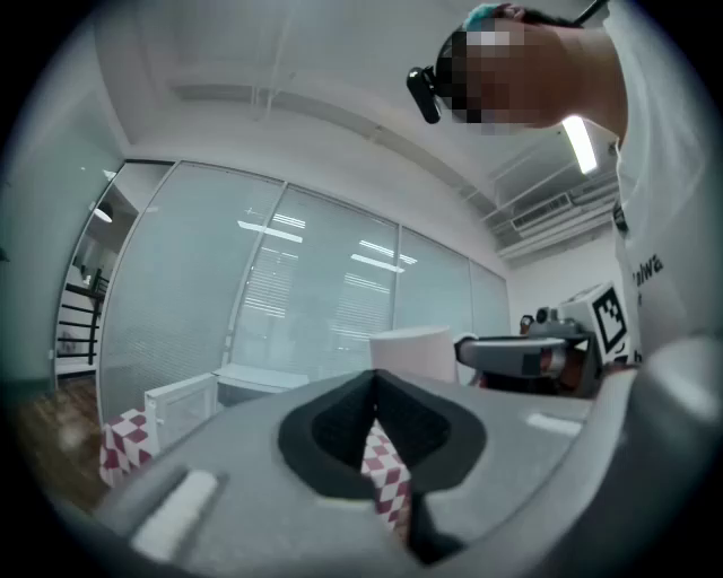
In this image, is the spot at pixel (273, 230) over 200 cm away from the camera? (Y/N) N.
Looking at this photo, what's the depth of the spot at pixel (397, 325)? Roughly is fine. Seen from the camera, the spot at pixel (397, 325) lies at a depth of 129 cm.
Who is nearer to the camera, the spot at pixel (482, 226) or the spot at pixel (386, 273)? In the depth comparison of the spot at pixel (482, 226) and the spot at pixel (386, 273), the closer one is the spot at pixel (386, 273).
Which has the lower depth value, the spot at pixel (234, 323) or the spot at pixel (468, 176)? Between the spot at pixel (234, 323) and the spot at pixel (468, 176), the one more in the foreground is the spot at pixel (234, 323).
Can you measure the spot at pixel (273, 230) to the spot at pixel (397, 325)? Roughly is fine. The spot at pixel (273, 230) and the spot at pixel (397, 325) sit about 115 cm from each other.
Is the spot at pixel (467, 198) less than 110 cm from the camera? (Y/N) N.
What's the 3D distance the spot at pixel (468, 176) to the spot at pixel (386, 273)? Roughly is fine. Taking depth into account, the spot at pixel (468, 176) and the spot at pixel (386, 273) are 178 cm apart.
